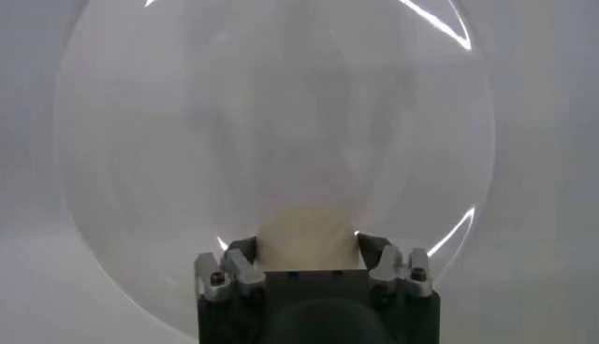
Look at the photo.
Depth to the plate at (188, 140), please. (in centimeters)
Around 23.3 cm.

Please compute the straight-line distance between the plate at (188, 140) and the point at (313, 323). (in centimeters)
Around 16.7 cm.

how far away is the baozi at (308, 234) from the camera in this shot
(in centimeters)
Around 23.2 cm.

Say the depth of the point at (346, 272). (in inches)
Around 6.5 in.

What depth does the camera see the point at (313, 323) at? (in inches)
Around 4.8 in.

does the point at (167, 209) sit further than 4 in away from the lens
Yes.

